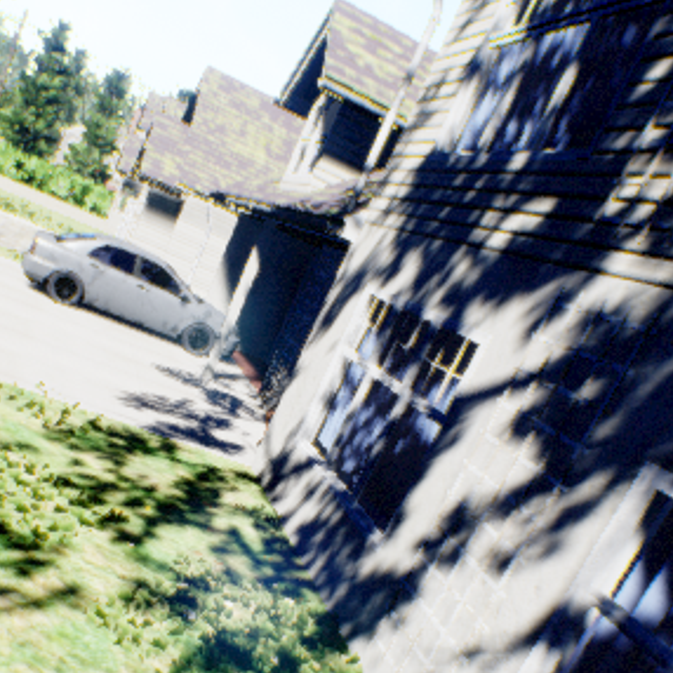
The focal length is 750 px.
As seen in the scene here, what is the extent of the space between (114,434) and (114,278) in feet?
23.7

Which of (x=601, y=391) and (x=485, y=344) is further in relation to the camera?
(x=485, y=344)

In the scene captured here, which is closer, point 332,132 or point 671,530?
point 671,530

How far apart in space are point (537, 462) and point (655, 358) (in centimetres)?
99

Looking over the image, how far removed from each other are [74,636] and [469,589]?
2.73 meters

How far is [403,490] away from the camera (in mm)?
7073

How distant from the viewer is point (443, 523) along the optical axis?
5841 mm

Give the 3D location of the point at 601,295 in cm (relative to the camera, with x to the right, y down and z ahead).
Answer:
(172, -23, 541)

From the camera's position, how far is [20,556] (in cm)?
521

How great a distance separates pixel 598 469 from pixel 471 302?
2393 millimetres

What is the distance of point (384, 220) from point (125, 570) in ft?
17.4

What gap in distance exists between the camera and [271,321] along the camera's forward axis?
20.1 metres

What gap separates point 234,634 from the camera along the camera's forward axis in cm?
555

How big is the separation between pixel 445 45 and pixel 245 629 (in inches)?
283

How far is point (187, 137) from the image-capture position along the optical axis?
89.5ft

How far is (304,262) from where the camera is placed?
789 inches

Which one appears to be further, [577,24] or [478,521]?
[577,24]

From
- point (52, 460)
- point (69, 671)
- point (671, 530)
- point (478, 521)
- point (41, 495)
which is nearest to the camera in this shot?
point (69, 671)

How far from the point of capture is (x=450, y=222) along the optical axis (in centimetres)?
779

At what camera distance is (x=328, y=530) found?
7.46 m

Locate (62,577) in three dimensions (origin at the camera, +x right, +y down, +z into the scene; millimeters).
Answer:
(-2040, 1797, 5202)

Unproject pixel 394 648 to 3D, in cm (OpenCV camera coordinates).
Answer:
(45, 245, 571)

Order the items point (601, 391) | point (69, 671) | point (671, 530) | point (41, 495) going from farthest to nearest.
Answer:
point (41, 495) > point (601, 391) > point (671, 530) > point (69, 671)
